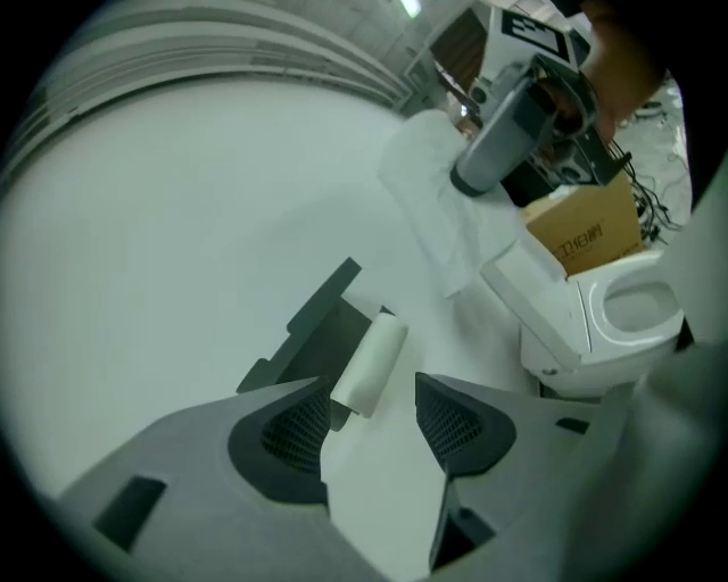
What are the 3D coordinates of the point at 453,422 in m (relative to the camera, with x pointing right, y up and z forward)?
(0.029, -0.044, 0.046)

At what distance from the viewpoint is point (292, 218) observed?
0.912 ft

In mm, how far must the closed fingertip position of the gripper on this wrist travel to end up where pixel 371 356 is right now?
51

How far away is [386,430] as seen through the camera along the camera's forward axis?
20.6 cm

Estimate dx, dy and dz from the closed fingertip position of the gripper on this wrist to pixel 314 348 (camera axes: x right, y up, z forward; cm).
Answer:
(-7.8, -2.4, 10.8)

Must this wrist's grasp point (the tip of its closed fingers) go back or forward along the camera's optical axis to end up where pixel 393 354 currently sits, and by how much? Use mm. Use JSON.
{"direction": "forward", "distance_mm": 59}

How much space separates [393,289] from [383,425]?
22.8 cm

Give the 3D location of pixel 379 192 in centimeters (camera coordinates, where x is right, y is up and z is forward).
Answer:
(3.6, 28.1, 45.3)

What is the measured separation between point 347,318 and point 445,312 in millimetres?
236

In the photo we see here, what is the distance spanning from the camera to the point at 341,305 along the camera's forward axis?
260mm

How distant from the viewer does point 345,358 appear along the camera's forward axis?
0.229m

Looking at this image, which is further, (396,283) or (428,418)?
(396,283)

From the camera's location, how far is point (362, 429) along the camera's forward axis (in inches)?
7.60

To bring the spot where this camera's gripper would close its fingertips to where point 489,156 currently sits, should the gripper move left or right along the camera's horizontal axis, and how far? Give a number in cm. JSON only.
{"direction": "right", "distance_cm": 8.2}

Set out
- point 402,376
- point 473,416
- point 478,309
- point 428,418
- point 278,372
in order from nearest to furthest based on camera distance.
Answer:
point 473,416
point 428,418
point 278,372
point 402,376
point 478,309

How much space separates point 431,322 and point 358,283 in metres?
0.171

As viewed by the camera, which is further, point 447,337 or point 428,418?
point 447,337

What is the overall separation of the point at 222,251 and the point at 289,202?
15.5cm

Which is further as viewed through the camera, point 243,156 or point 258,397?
point 243,156

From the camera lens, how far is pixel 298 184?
1.048 feet

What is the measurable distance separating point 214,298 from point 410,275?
13.48 inches

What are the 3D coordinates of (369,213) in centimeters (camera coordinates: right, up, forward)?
(0.5, 18.4, 38.6)

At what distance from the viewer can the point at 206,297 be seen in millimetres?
168

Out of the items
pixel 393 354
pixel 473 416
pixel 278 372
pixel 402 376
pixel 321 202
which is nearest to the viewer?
pixel 473 416

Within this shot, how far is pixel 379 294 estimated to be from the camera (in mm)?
300

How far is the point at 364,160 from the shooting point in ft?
1.688

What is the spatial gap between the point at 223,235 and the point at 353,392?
27.3cm
